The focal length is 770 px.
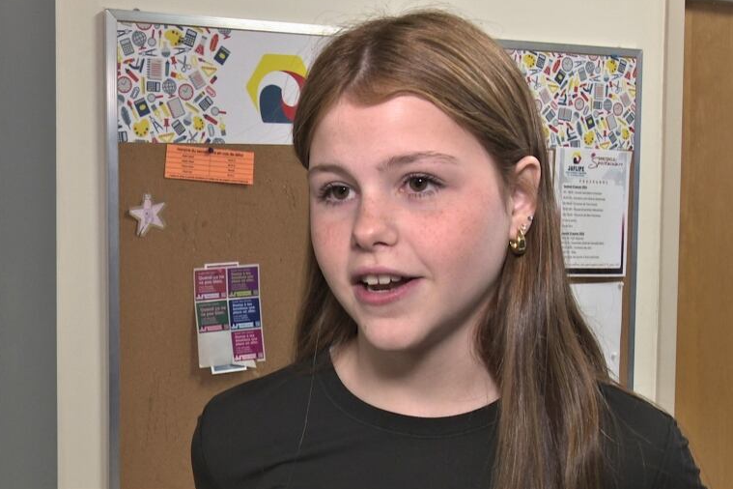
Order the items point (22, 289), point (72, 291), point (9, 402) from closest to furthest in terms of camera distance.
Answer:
point (9, 402) → point (22, 289) → point (72, 291)

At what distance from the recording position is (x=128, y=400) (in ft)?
5.59

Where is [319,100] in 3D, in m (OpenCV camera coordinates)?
(-0.06, -0.17, 0.90)

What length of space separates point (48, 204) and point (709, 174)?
173cm

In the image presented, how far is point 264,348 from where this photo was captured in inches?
70.7

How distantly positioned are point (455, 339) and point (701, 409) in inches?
62.6

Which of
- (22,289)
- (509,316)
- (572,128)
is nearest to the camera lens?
(22,289)

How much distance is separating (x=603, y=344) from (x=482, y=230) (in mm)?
1370

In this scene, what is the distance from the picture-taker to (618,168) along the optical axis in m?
2.10

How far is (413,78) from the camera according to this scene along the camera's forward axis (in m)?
0.84

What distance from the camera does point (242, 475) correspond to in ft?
3.14

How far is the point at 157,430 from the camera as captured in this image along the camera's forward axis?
5.68 feet

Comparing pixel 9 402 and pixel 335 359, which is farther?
pixel 335 359

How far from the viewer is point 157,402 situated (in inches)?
67.9

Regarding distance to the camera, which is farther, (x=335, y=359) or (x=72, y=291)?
(x=72, y=291)

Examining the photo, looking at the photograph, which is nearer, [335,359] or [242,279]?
[335,359]

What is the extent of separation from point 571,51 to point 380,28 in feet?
4.11

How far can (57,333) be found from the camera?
163 centimetres

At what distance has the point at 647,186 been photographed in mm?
2151

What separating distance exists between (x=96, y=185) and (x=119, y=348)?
36cm

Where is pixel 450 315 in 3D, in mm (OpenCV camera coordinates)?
(96, 81, 878)

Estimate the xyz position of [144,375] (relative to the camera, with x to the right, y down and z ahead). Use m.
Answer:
(-0.49, 0.29, 1.71)

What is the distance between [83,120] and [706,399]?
1831 mm
